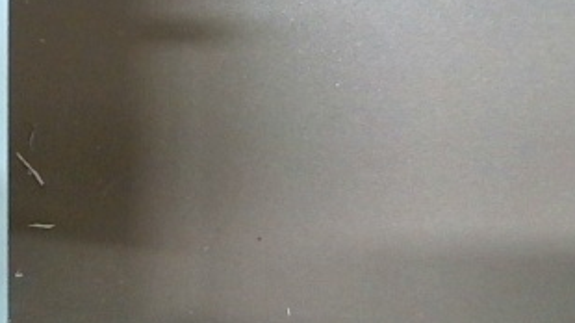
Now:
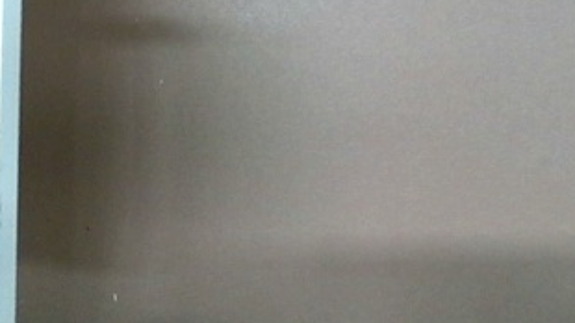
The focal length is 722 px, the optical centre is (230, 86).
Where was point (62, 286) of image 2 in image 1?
[233, 297]
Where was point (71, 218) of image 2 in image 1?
[242, 226]
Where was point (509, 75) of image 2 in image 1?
out of view
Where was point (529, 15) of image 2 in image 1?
out of view
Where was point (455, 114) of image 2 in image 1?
out of view
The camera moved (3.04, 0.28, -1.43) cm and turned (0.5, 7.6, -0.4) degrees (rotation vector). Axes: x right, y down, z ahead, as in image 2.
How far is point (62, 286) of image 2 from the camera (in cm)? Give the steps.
Match in image 1: (233, 297)
Lens distortion: small
Without the rotation = (233, 297) rotated by (-0.5, -7.6, 0.4) degrees = (135, 305)
Disparity in x = 135 - 62 = 73 px
Pixels from centre = 135 - 230 = -95 px
Depth = (focal length * move right - pixels from centre * move ahead) / disparity = (722 * 3.04 - (-95) * (-1.43)) / 73 = (2194.88 - 135.85) / 73 = 2059.03 / 73 = 28.2 cm
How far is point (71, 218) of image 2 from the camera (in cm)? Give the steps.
Match in image 1: (242, 226)
Lens distortion: small
Without the rotation = (242, 226) rotated by (-0.5, -7.6, 0.4) degrees = (145, 233)
Disparity in x = 145 - 71 = 74 px
Pixels from centre = 145 - 230 = -85 px
Depth = (focal length * move right - pixels from centre * move ahead) / disparity = (722 * 3.04 - (-85) * (-1.43)) / 74 = (2194.88 - 121.55) / 74 = 2073.33 / 74 = 28.0 cm
